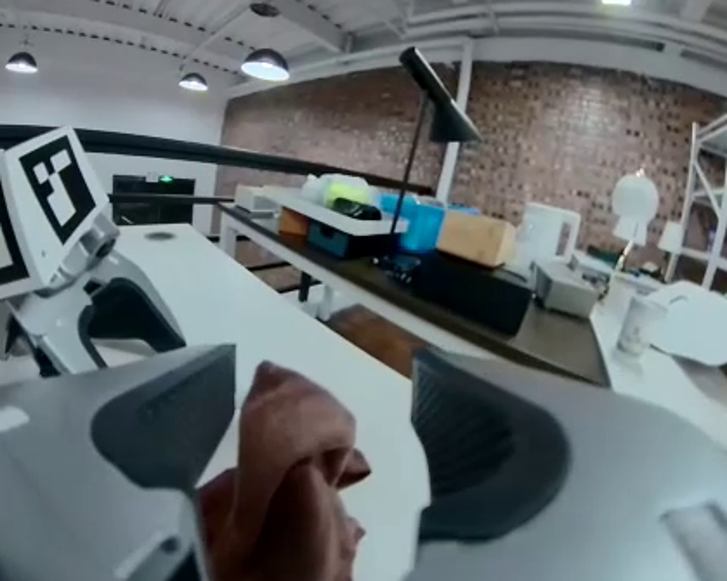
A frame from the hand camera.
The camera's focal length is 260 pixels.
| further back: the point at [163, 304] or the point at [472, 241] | point at [472, 241] |
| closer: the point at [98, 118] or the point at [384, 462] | point at [384, 462] |
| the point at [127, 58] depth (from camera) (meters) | 2.39 |
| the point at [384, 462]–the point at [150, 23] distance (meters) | 5.07 |
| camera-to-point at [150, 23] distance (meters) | 1.68 |
